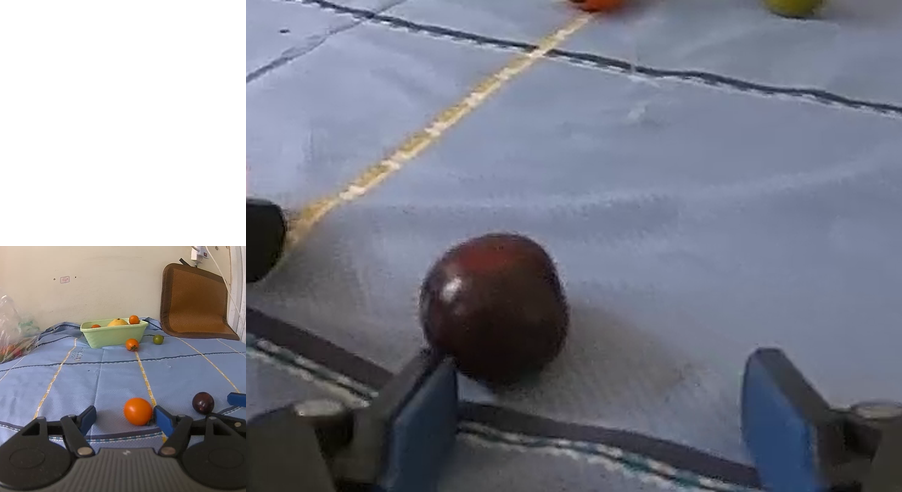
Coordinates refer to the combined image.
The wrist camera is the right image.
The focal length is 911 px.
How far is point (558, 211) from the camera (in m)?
0.219
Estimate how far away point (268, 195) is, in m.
0.221
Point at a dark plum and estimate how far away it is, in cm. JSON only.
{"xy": [494, 310], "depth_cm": 16.1}
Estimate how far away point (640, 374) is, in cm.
17.1
